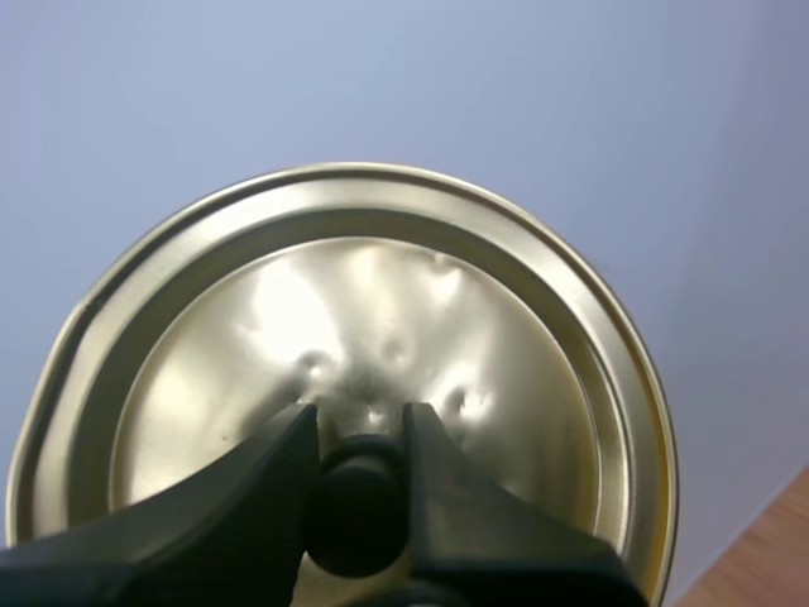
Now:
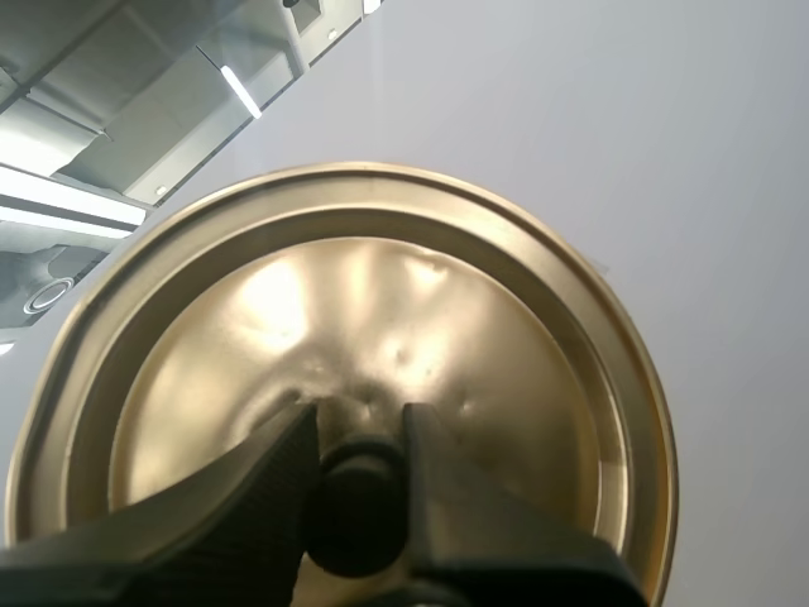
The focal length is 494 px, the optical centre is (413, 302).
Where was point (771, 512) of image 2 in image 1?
hidden
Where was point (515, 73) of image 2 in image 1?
out of view
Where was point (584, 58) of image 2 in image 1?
out of view
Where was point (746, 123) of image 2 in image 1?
out of view
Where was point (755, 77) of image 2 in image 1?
out of view
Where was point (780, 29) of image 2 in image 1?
out of view
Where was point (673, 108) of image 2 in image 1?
out of view
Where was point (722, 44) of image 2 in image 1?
out of view
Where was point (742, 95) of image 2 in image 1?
out of view
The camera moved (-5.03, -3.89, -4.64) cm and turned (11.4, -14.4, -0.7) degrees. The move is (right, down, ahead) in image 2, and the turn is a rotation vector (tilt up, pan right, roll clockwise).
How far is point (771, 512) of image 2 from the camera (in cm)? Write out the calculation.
In image 1: hidden, so can't triangulate
Estimated depth: about 28.8 cm
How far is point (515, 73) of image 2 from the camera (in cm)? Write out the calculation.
In image 1: out of view, so can't triangulate
Estimated depth: about 38.8 cm
